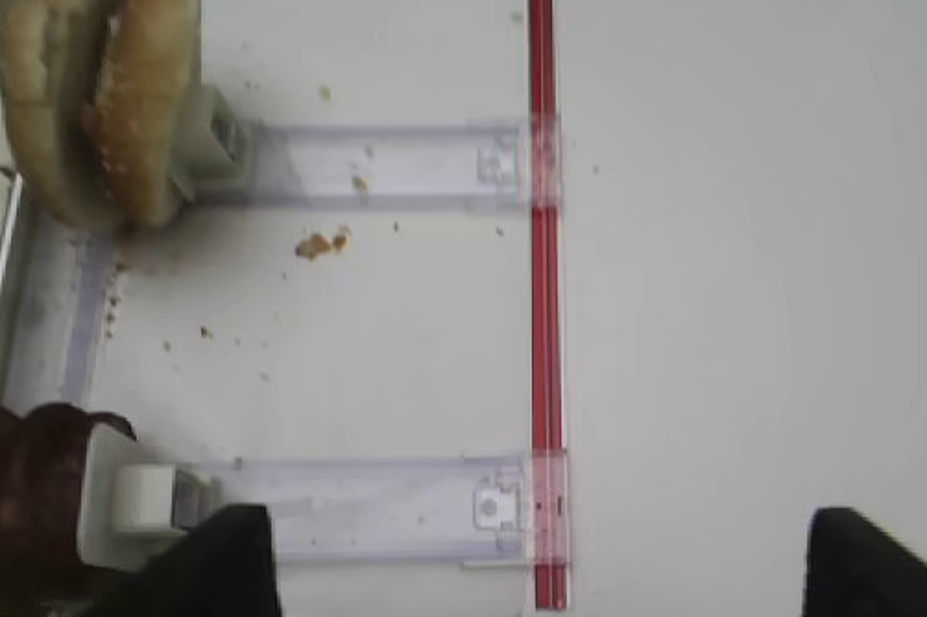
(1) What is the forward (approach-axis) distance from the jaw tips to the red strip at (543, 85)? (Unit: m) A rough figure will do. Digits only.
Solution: 0.27
